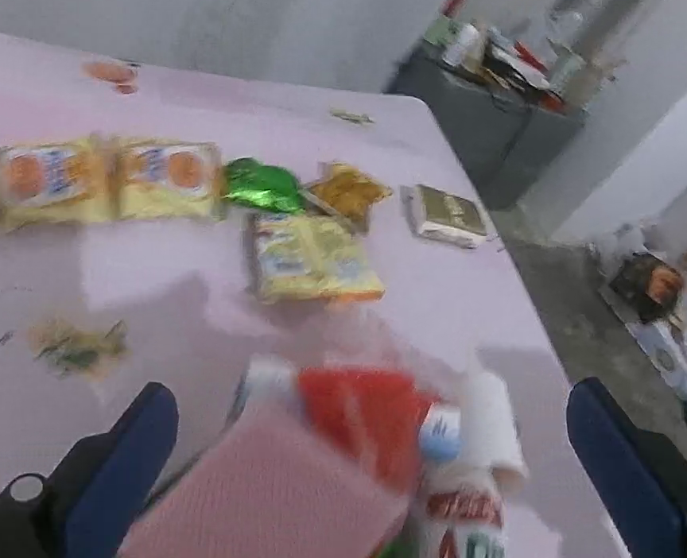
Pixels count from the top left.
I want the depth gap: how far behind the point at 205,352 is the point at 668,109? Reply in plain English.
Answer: I'd say 77 centimetres.
